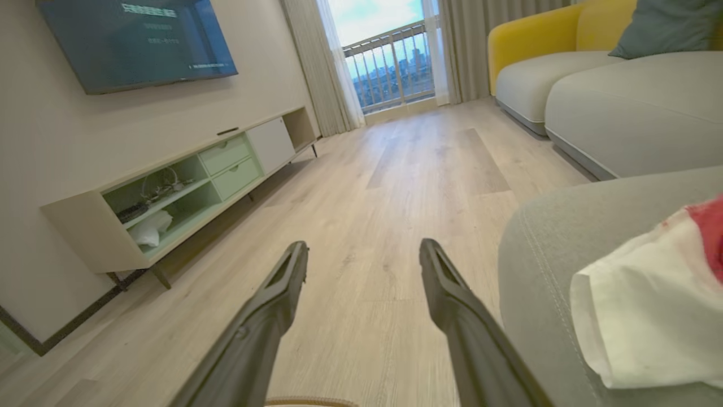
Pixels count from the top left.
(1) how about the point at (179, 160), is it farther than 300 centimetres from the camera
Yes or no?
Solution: No
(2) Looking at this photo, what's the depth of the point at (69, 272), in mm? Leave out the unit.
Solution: 1154
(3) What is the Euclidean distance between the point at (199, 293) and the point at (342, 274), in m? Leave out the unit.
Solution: 0.628
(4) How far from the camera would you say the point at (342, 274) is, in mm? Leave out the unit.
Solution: 982
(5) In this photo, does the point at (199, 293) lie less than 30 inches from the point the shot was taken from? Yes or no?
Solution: No
